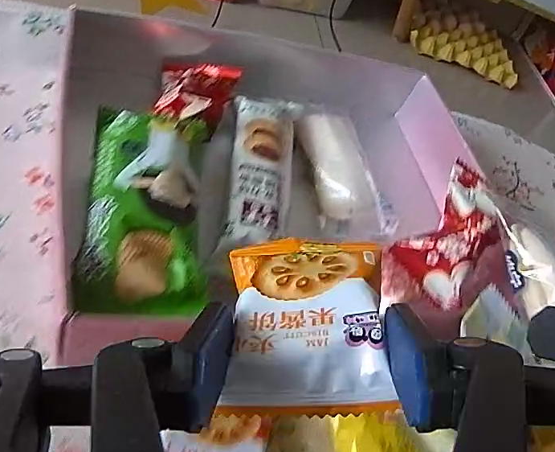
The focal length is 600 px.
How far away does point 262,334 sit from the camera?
146mm

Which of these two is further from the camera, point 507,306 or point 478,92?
point 478,92

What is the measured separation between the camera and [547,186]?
464 mm

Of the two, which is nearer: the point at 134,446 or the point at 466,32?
the point at 134,446

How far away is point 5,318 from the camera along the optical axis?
233 millimetres

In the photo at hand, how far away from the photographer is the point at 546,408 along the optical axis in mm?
91

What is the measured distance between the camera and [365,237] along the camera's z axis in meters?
0.317

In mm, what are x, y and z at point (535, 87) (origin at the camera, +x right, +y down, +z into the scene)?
(631, -333, 1344)

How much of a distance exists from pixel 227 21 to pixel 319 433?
90.1cm

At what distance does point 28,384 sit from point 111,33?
27.5 cm

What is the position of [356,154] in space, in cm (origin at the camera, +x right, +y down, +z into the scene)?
(4.6, -4.2, 35.1)

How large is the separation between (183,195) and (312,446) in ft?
0.404

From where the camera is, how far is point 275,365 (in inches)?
5.63

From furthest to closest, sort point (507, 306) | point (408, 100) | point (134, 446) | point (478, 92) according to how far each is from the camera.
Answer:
point (478, 92)
point (408, 100)
point (507, 306)
point (134, 446)

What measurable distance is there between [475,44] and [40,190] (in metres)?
1.228

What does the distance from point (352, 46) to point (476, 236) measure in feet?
2.981

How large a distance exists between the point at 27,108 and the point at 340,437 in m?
0.235

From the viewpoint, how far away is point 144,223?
23.7 centimetres

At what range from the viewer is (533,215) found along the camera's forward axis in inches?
16.99

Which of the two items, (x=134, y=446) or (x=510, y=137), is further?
(x=510, y=137)

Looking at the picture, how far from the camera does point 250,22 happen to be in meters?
1.051

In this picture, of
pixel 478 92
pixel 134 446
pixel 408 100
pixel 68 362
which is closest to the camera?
pixel 134 446

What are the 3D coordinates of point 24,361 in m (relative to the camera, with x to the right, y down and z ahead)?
(-0.044, 0.024, 0.095)
